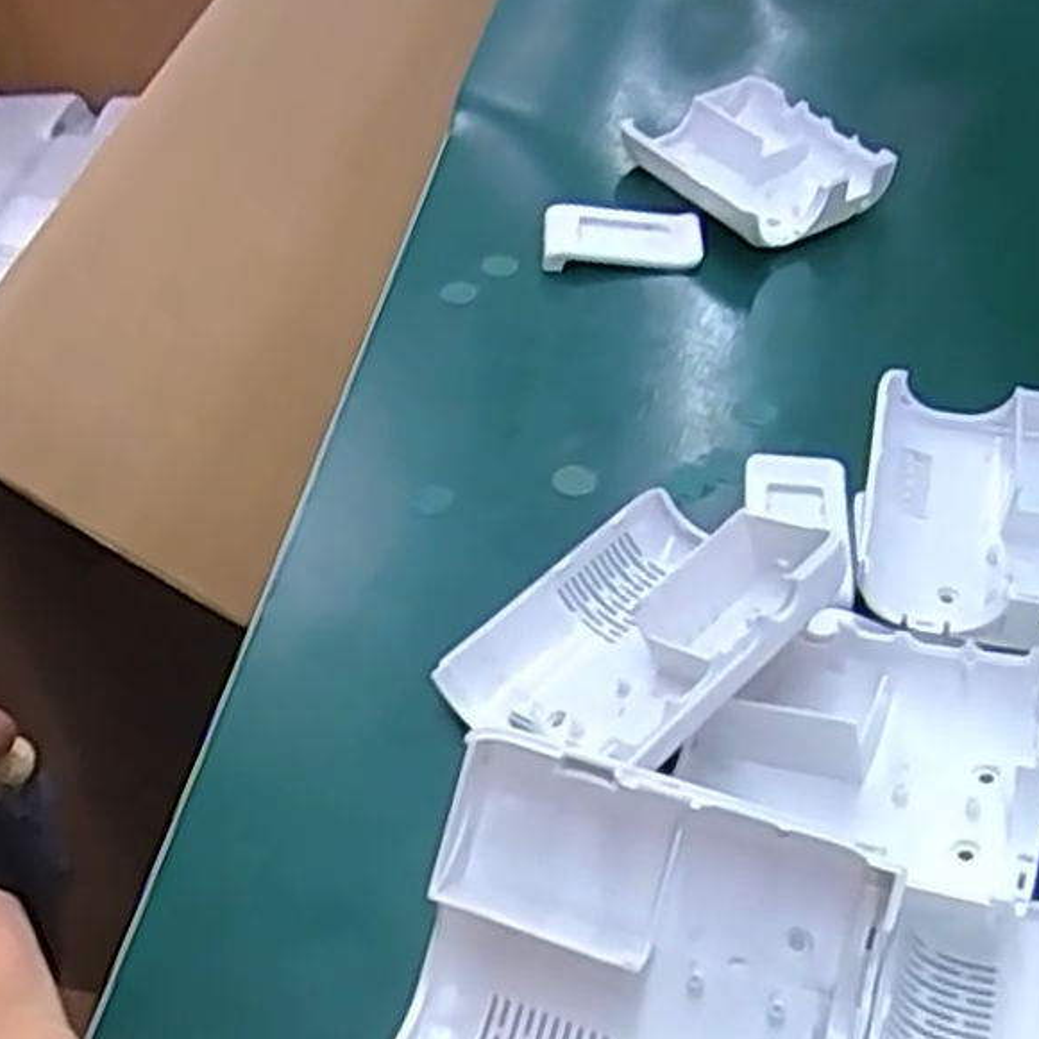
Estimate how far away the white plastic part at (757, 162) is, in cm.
45.9
